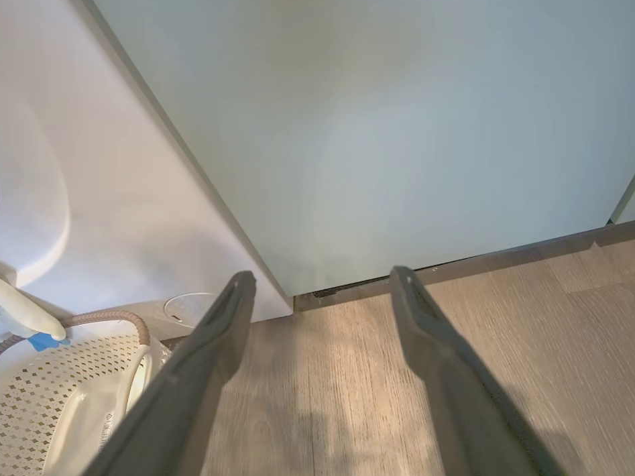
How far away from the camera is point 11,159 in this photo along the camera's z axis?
274mm

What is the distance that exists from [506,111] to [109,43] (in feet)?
0.958

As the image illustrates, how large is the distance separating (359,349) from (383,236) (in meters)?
0.188

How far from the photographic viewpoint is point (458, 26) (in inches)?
8.21

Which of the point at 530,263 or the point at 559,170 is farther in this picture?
the point at 530,263

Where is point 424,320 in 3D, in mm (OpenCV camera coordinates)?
(27, 21, 81)

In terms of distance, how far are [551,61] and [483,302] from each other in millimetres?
332

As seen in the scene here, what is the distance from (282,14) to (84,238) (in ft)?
0.939

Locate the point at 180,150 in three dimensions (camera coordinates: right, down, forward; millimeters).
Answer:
(-110, -70, 265)

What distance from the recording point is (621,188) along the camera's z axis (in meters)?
0.344

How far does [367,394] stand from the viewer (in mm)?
426

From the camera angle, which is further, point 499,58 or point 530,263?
point 530,263

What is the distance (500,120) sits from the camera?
0.266 meters

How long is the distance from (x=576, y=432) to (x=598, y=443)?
2.2 centimetres

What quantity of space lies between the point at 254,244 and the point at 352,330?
0.219m

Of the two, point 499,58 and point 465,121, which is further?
point 465,121

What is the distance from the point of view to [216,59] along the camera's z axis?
8.34 inches

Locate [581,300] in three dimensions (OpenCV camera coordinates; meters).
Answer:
(0.364, 0.086, 0.432)

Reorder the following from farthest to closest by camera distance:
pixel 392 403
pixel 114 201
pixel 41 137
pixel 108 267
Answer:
pixel 392 403
pixel 108 267
pixel 114 201
pixel 41 137

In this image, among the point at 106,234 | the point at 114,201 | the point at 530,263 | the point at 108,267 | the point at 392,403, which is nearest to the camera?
the point at 114,201

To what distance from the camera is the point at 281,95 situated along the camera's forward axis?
0.234 m

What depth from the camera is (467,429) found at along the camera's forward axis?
0.204ft

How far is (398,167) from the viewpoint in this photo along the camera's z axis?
29.4 centimetres
